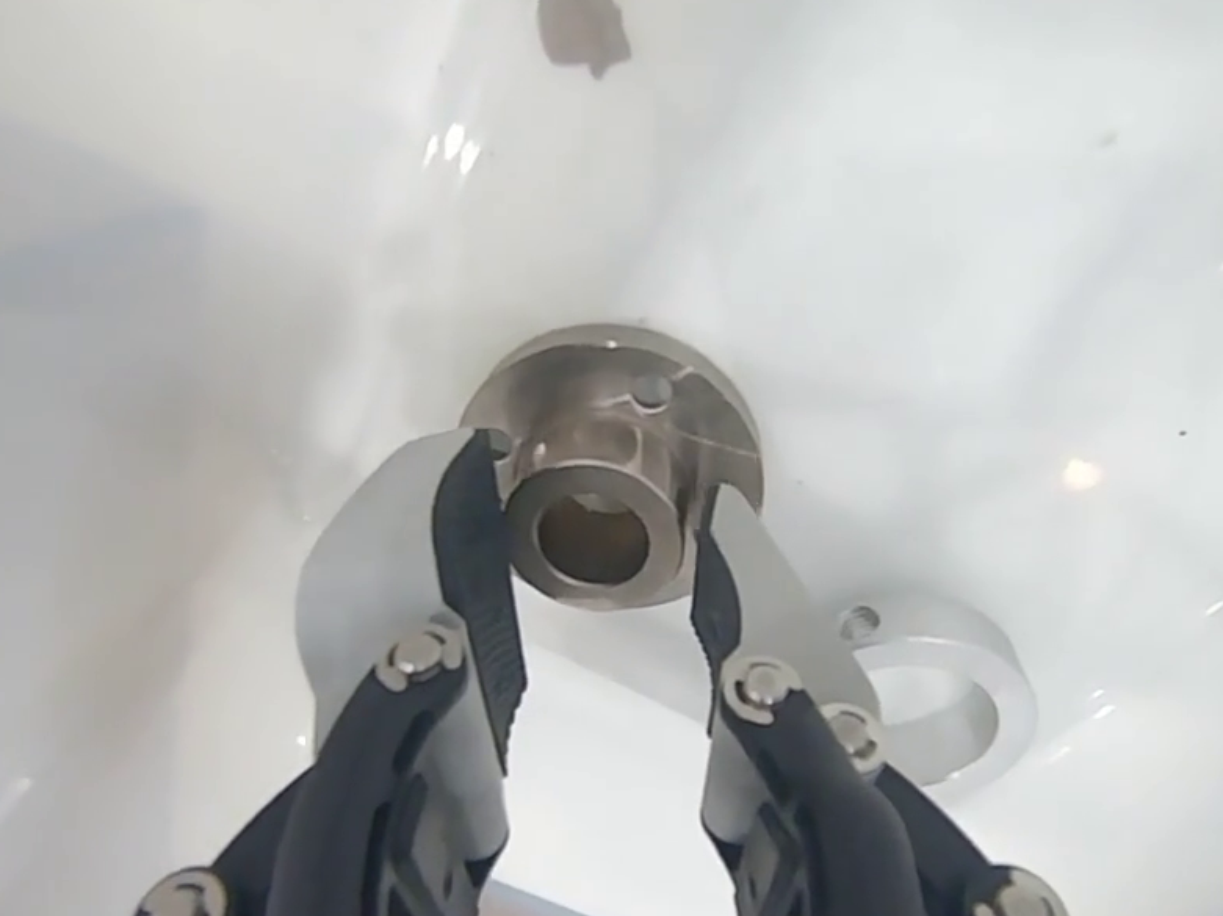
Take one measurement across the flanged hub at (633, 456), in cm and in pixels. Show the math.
Real span ≈ 4.3 cm
Edges: (511, 505), (748, 411)
Apparent span = sqrt((748 - 511)^2 + (505 - 411)^2) = 255 px
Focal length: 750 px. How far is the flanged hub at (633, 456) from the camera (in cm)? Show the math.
Distance = focal length * real span / apparent span = 750 * 4.3 / 255 = 12.6 cm
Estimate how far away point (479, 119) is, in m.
0.11
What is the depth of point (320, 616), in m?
0.10
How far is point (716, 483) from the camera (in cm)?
13.0
